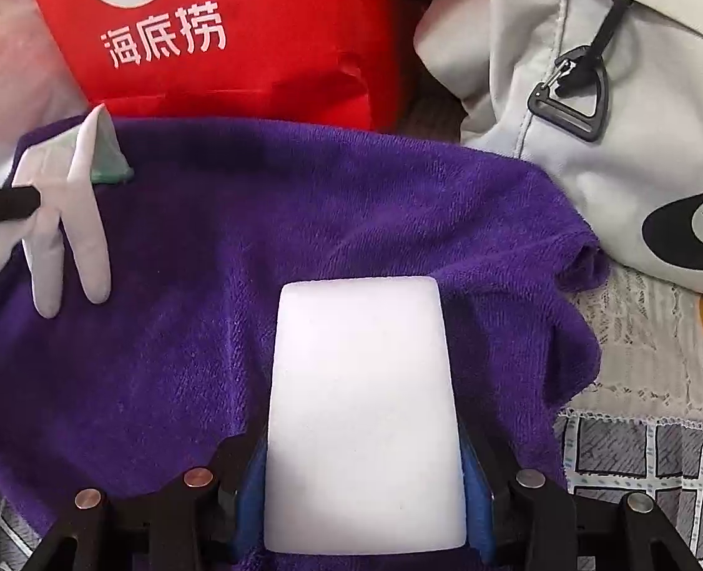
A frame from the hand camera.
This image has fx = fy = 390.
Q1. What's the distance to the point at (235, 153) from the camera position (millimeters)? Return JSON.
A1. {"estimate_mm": 190}

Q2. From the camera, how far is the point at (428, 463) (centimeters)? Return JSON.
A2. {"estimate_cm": 9}

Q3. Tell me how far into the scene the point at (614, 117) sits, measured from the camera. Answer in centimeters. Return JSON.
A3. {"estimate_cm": 11}

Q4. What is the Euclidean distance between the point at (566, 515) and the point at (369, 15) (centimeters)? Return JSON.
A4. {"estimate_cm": 19}

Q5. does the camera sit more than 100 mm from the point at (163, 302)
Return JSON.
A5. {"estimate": true}

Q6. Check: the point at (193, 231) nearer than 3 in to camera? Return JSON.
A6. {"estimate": false}

